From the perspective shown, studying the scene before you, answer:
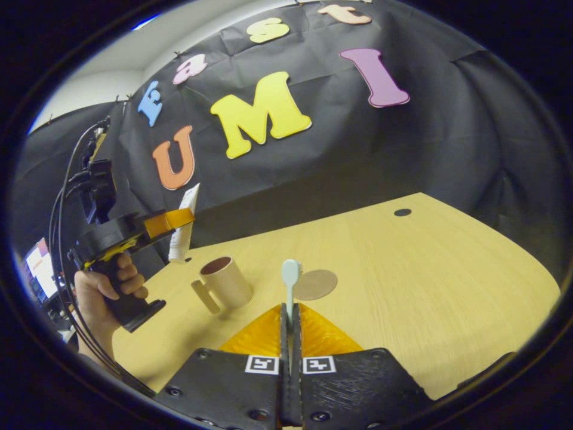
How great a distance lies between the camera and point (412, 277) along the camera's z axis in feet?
0.80

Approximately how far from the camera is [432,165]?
0.51m

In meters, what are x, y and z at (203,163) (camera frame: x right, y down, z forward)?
(-0.376, -0.262, 0.780)

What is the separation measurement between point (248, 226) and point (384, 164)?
59.8 cm

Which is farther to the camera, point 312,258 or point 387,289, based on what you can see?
point 312,258

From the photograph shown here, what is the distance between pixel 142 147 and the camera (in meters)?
0.88

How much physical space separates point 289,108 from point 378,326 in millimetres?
733

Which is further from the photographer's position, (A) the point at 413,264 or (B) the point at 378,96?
(B) the point at 378,96

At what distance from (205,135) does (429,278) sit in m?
0.94

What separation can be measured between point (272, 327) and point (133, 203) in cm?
133.3

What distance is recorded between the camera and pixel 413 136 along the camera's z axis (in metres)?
0.49

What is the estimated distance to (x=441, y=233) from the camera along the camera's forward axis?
31.2 cm

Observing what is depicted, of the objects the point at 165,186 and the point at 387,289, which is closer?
the point at 387,289

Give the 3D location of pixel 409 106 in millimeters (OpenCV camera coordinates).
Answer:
(409, -426, 445)

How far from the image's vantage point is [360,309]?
23.0cm

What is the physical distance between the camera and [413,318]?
168 mm

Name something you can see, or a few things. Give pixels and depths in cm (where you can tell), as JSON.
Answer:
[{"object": "tan cup", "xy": [225, 282], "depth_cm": 30.4}, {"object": "round brown coaster", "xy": [316, 284], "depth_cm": 32.9}, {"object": "toothpaste", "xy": [183, 230]}, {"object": "desktop", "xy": [418, 280], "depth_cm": 22.9}, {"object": "pale green toothbrush", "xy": [290, 276], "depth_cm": 13.2}]

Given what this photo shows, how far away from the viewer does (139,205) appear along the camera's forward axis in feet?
3.34
